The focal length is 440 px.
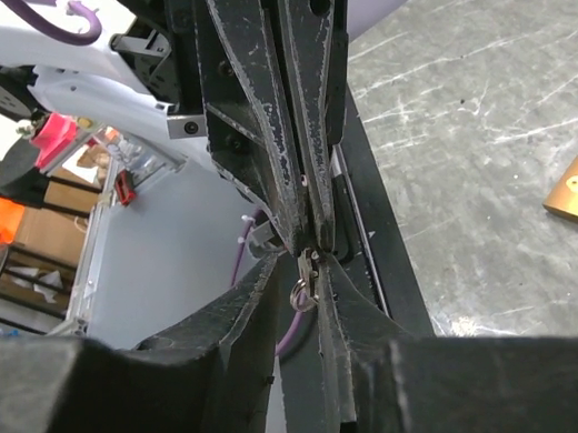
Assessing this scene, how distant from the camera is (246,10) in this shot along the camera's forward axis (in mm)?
139

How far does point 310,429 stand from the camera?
1.271 feet

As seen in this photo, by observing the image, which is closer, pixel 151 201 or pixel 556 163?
pixel 556 163

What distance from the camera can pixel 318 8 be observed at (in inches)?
5.65

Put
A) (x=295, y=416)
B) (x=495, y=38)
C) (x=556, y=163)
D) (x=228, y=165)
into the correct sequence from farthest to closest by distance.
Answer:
(x=495, y=38)
(x=295, y=416)
(x=556, y=163)
(x=228, y=165)

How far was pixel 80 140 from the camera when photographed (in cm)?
123.6

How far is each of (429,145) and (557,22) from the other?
177mm

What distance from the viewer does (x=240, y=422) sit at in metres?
0.093

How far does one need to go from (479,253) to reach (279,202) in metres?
0.285

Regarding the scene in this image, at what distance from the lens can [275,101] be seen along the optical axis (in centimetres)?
13.4

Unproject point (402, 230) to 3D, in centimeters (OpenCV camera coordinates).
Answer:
(11.3, 1.4, 42.9)

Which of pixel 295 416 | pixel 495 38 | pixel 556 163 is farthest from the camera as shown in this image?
pixel 495 38

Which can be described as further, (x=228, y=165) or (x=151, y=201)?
(x=151, y=201)

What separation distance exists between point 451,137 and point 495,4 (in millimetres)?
187

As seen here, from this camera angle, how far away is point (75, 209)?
71.77 inches

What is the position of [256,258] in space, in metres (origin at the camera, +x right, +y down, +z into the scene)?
(-0.039, 0.051, 0.538)

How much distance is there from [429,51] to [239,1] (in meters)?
0.451

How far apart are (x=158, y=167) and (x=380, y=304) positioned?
0.579 m

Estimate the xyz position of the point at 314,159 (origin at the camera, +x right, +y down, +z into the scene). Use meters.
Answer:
(0.008, -0.017, 0.130)

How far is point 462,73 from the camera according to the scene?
47.2 centimetres

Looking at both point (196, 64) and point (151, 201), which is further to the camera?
point (151, 201)

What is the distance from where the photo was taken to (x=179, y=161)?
79.4cm

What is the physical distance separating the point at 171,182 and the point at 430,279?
0.534 meters
